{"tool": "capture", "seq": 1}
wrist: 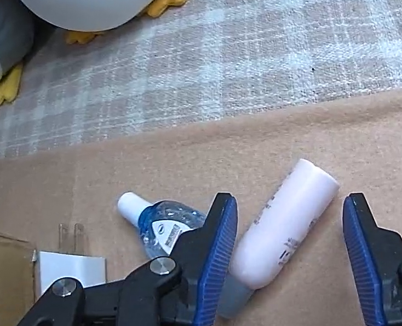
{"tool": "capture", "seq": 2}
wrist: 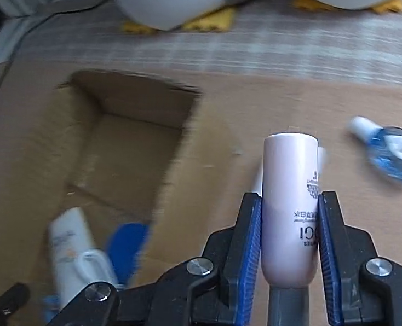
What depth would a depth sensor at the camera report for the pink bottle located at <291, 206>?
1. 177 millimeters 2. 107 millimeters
2.
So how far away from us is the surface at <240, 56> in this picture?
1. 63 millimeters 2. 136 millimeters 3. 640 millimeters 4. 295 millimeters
4.
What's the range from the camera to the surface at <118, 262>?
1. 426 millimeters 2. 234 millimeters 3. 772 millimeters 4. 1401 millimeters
2.
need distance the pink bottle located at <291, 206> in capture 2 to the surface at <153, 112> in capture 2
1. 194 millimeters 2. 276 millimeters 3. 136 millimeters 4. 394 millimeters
1.
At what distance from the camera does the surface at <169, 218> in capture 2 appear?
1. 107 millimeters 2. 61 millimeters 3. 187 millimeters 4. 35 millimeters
3.
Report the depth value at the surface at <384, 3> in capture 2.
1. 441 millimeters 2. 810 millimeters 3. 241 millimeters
3.
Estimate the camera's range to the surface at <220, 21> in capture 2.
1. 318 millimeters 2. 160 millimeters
1.
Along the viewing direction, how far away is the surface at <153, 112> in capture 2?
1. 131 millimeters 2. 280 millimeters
2.
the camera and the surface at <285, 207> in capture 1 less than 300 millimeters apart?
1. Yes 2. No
1.
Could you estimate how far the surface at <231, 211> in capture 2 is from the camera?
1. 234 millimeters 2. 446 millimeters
1.
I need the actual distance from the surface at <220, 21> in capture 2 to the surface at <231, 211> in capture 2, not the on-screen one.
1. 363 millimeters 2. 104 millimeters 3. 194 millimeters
3.
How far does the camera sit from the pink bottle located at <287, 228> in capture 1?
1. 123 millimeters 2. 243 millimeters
1.
